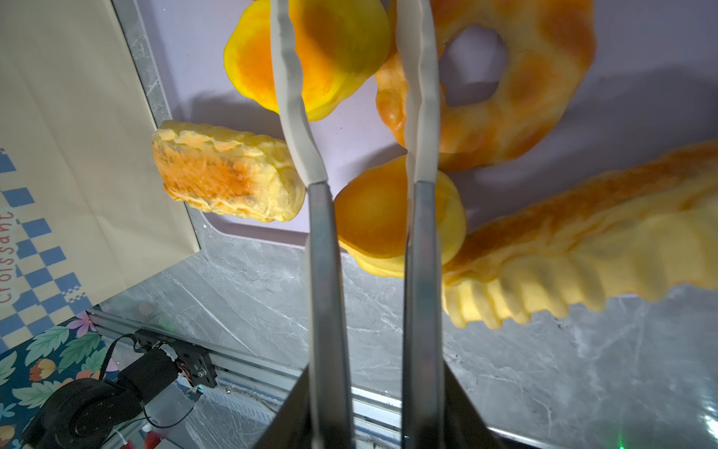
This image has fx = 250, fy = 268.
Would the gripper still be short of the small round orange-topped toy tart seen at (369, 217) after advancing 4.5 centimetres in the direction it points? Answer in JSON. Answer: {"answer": true}
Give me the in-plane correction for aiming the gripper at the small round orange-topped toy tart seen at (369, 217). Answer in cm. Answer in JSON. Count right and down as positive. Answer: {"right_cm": -0.1, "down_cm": -2.3}
